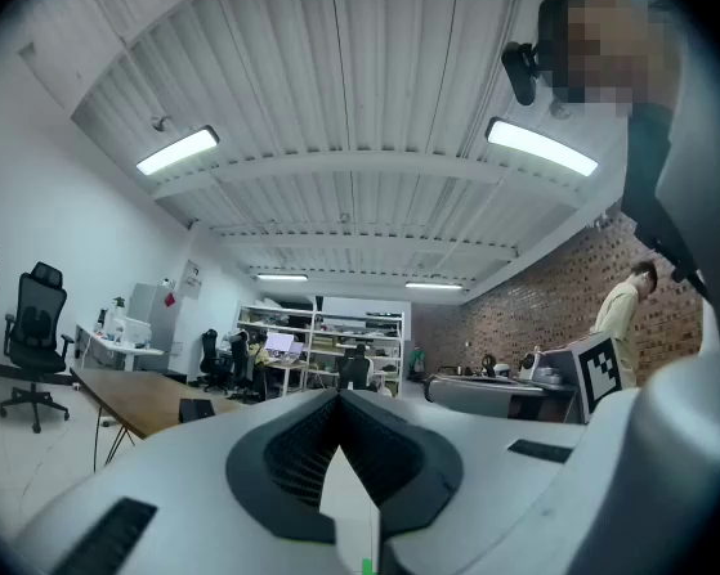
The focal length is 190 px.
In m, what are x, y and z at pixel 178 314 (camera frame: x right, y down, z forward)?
(-2.434, 0.373, 1.975)

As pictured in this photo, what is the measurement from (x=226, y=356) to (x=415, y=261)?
13.753 ft

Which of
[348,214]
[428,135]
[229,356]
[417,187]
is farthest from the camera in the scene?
[229,356]

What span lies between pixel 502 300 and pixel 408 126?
3.306 m

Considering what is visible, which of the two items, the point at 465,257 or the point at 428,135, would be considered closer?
the point at 428,135

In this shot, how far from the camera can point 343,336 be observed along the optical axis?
4019 mm

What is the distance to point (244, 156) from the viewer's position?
5.334 ft

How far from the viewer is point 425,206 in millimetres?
2333

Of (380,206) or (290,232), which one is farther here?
(290,232)

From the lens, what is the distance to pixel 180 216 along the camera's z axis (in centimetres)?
235.0

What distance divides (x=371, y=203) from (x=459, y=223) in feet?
4.199

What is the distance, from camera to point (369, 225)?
2799mm

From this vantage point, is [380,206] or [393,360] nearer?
[380,206]

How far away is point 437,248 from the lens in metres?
3.043

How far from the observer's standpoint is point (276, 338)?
3473mm

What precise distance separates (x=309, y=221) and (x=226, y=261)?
7.241 ft

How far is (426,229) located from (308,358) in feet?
10.434

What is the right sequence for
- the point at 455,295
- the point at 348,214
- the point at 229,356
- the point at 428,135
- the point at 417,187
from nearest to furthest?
1. the point at 428,135
2. the point at 417,187
3. the point at 348,214
4. the point at 229,356
5. the point at 455,295

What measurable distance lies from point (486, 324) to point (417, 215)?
277.2 centimetres

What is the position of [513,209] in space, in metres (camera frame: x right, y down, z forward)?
(2.013, -1.011, 2.121)

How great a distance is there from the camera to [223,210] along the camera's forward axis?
2451 mm

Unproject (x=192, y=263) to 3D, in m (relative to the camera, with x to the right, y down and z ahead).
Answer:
(-2.766, -0.414, 2.552)

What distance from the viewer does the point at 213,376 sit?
2.777 m
